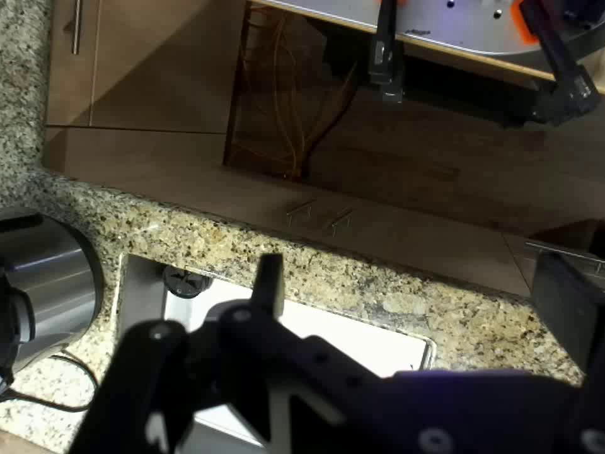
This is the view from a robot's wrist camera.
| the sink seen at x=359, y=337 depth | 773 mm |
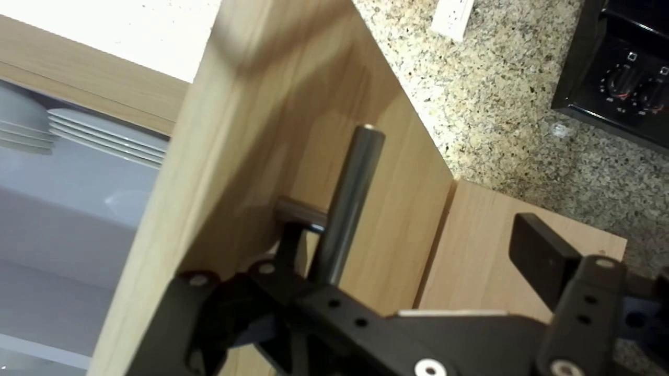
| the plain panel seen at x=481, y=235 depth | 468 mm |
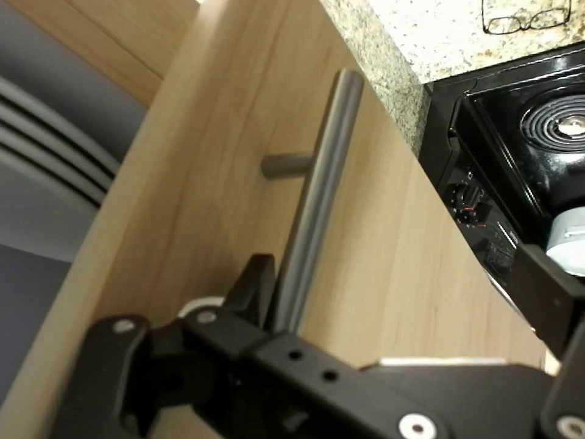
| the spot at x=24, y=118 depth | 189 mm |
